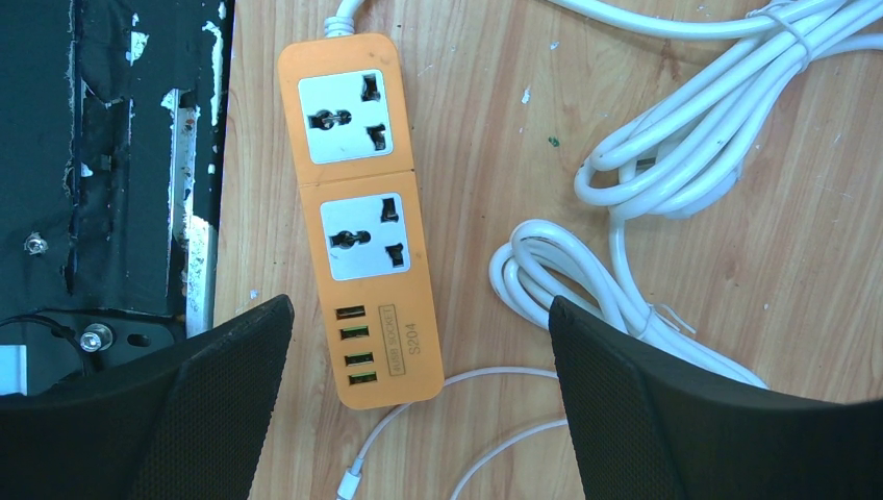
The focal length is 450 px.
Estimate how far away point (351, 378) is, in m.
0.201
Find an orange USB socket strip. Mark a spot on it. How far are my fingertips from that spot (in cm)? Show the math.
Where the fingertips would meet: at (419, 306), depth ≈ 14.9 cm
Orange USB socket strip: at (338, 72), depth ≈ 17.7 cm
Forward = object depth − fingertip depth = 17.7 − 14.9 = 2.8 cm
Right of the fingertips ≈ -3.3 cm
Down from the fingertips ≈ -8.9 cm
Straight-line distance = √(forward² + right² + down²) = √(2.8² + (-3.3)² + (-8.9)²) = 9.9 cm
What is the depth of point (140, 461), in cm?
7.4
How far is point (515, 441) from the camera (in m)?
0.245
